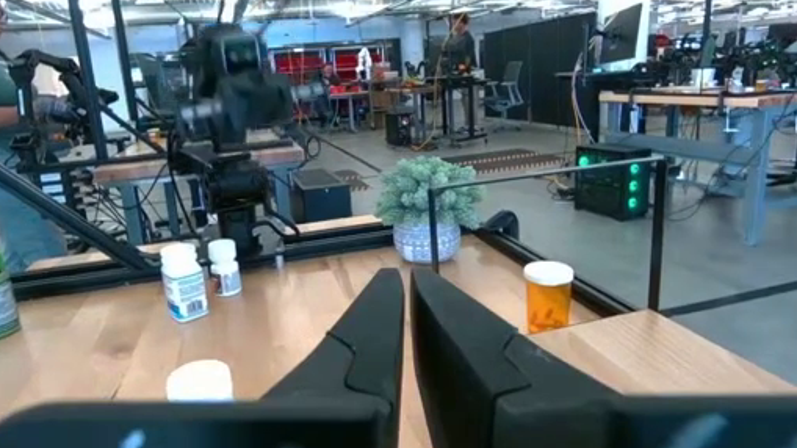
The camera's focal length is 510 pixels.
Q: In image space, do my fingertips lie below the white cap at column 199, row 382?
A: No.
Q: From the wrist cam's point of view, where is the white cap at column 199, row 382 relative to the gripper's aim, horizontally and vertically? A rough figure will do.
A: 11 centimeters left; 16 centimeters down.
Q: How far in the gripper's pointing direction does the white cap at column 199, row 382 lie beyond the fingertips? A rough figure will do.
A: Roughly 16 centimeters.
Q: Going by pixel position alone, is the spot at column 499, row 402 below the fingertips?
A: Yes.
